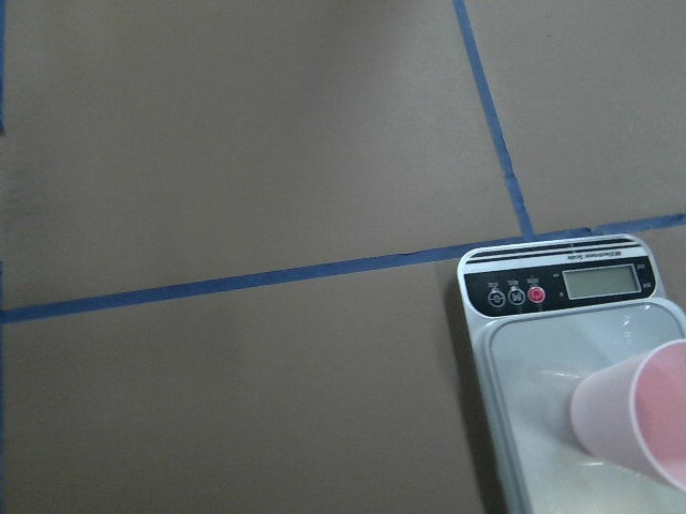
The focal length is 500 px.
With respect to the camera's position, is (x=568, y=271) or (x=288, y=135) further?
(x=288, y=135)

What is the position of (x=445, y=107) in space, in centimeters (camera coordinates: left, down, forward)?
(-8.5, -12.7, 41.6)

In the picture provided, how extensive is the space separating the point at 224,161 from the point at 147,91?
0.090 meters

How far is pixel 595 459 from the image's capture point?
0.315 meters

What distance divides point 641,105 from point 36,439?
0.534 m

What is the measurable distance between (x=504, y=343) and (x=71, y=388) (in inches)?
11.69

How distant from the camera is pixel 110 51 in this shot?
16.33 inches

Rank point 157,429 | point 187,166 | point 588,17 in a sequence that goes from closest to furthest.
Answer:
point 157,429 → point 187,166 → point 588,17

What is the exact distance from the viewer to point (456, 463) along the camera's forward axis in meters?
0.340

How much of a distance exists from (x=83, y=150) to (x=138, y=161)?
4.5cm

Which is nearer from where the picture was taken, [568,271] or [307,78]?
[568,271]

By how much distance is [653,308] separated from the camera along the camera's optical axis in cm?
34.4

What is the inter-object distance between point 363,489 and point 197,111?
0.312 meters

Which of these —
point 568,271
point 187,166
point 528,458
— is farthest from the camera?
point 187,166

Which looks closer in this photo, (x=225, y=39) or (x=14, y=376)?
(x=14, y=376)

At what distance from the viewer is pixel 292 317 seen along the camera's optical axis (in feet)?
1.190

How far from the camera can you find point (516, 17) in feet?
1.455

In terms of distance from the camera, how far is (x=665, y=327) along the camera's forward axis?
34.1 cm

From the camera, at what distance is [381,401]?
34.9 centimetres

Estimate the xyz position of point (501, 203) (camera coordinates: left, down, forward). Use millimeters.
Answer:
(-125, -44, 395)

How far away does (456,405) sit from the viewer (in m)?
0.350

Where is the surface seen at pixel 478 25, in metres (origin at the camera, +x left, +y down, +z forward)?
(-0.119, -0.207, 0.439)

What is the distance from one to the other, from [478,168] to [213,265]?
0.222 m
